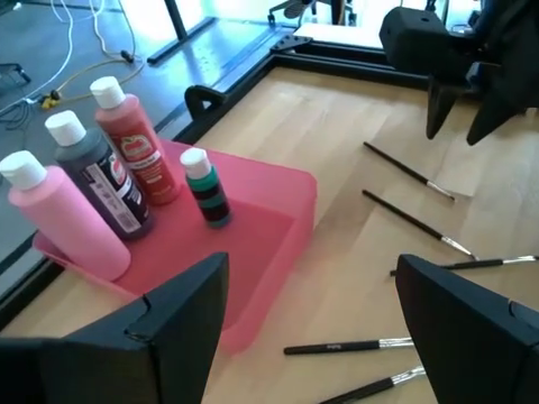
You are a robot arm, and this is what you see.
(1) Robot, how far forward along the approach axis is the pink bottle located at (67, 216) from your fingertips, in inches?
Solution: 8.3 in
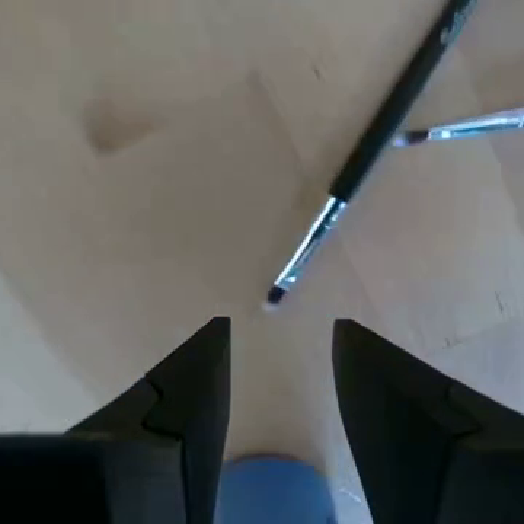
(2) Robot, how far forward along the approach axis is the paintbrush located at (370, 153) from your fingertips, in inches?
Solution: 1.2 in
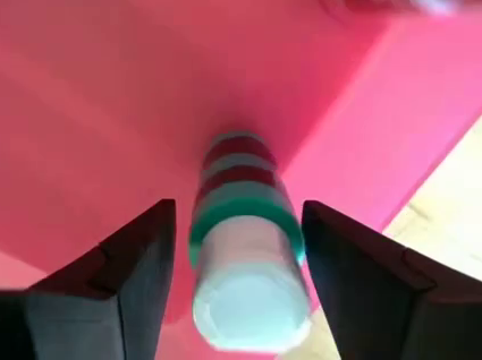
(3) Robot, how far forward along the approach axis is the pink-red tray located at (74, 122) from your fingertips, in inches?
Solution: 2.8 in
